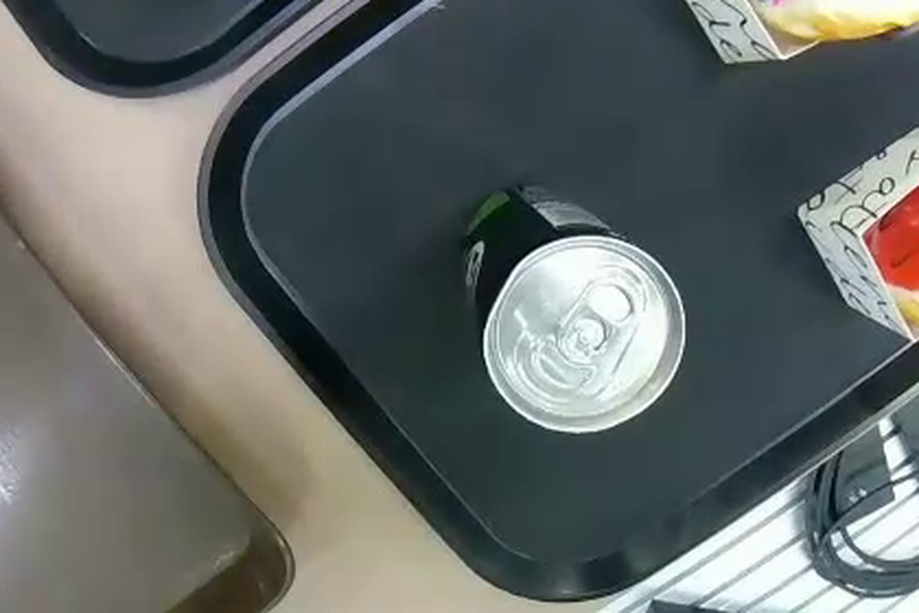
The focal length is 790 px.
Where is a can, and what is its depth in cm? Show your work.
Pixel: (580, 314)
Endpoints: (503, 397), (616, 235)
Span in pixels = sqrt((616 - 503)**2 + (397 - 235)**2) = 198 px
Actual span ~ 4.9 cm
Distance from the camera = focal length * actual span / span in pixels = 790 * 4.9 / 198 = 19.6 cm
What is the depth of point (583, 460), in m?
0.339
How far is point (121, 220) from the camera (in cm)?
28.1
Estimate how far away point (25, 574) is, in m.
0.337
